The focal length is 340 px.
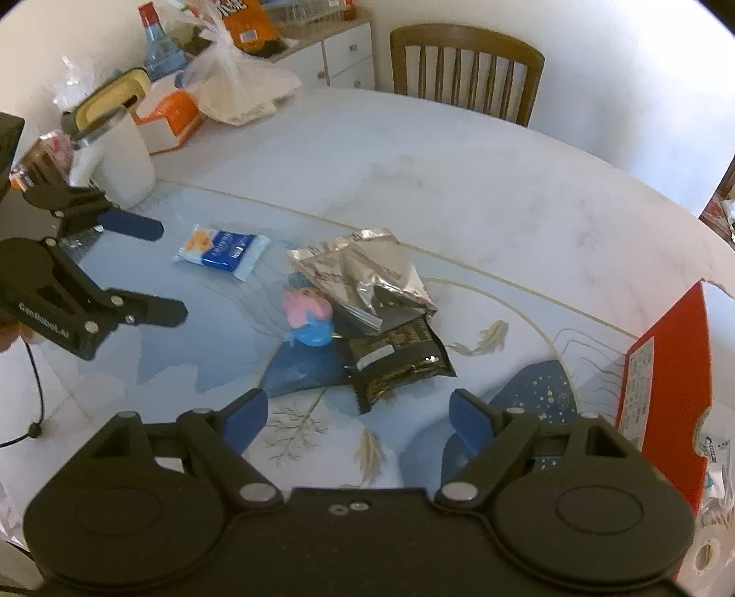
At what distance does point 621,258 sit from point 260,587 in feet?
1.432

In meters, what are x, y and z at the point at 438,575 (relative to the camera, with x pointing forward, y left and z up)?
(0.038, -0.010, -0.037)

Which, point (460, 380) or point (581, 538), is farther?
point (460, 380)

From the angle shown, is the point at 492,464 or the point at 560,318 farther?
the point at 560,318

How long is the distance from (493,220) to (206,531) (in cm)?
36.7

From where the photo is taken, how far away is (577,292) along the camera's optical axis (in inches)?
11.38

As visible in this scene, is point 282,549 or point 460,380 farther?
point 460,380

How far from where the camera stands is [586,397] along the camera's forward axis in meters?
0.228

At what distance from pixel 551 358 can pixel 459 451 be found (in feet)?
0.362

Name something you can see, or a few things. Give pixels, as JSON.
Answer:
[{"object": "white cup", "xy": [122, 159]}]

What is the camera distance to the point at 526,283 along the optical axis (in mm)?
293

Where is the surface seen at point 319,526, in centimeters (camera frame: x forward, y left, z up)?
(4.8, 0.8, -3.5)

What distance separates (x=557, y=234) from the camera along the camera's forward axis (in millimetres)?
338

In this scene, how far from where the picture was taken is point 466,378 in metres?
0.236

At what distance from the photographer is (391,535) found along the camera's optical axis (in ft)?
0.153

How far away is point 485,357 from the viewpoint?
0.810 ft

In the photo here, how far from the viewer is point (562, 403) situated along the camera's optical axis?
0.738ft

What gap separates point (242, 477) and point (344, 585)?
0.109ft
